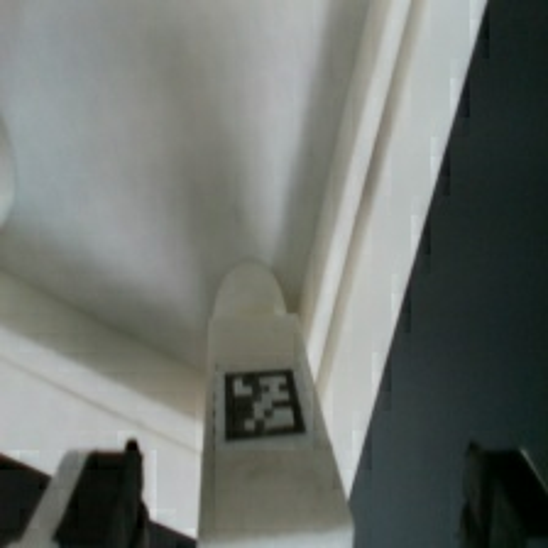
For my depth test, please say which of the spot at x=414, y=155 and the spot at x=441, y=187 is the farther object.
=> The spot at x=441, y=187 sits farther back.
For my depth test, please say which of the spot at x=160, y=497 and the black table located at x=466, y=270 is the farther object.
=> The black table located at x=466, y=270 sits farther back.
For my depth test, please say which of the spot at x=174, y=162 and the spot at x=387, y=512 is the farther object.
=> The spot at x=387, y=512 sits farther back.
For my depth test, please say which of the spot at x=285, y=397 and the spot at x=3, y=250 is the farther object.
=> The spot at x=3, y=250 sits farther back.
